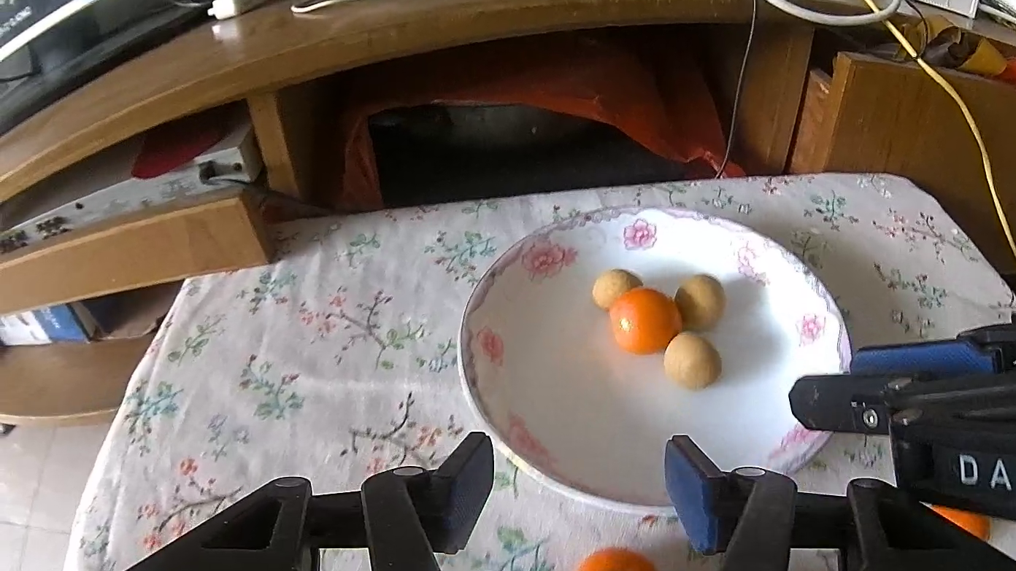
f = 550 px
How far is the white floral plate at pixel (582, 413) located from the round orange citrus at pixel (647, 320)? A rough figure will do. 53 millimeters.
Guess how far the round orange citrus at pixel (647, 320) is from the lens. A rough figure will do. 259 millimeters.
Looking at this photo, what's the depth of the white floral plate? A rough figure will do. 251 millimeters.
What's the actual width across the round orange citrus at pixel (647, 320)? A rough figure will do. 34 millimeters.
